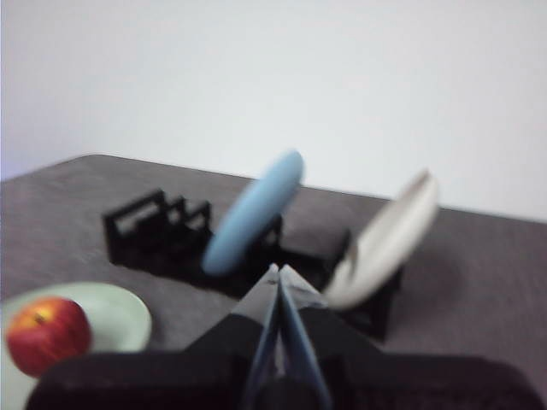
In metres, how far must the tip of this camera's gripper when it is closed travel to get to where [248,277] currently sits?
0.379

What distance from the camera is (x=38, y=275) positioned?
1.798ft

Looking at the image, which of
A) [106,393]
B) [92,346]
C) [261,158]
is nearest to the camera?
[106,393]

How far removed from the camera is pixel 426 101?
0.718 metres

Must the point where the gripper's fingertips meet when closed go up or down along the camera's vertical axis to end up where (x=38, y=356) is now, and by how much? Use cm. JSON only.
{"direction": "down", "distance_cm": 11.3}

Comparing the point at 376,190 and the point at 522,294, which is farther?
the point at 376,190

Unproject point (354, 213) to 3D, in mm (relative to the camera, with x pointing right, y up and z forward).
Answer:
(143, -18, 745)

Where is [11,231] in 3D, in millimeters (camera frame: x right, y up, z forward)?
(-463, -47, 667)

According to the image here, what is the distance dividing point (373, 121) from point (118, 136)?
653mm

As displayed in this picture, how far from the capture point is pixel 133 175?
929 mm

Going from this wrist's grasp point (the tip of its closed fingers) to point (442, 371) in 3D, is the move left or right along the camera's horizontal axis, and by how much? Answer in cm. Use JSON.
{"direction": "right", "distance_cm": 2.4}

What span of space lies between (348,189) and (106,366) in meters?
0.809

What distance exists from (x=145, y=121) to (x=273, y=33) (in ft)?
1.300

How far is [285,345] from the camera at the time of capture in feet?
0.376

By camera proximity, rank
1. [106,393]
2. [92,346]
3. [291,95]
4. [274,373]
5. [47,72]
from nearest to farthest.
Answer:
1. [106,393]
2. [274,373]
3. [92,346]
4. [291,95]
5. [47,72]

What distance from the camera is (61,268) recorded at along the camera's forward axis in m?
0.565

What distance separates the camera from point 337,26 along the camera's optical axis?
2.369 feet

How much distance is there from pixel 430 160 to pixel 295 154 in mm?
413

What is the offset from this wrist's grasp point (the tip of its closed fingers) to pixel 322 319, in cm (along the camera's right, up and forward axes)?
(1.1, -0.3, -3.9)

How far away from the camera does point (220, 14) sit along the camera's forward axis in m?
0.788

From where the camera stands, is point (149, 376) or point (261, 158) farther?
point (261, 158)

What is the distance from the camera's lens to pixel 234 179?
90.6 centimetres

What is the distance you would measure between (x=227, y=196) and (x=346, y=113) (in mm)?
298

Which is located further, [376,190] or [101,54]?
[101,54]

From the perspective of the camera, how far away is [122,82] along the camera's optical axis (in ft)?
3.059

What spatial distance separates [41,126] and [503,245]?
3.754 ft

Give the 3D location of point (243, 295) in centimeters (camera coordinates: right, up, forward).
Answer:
(-4.8, -11.9, 49.6)
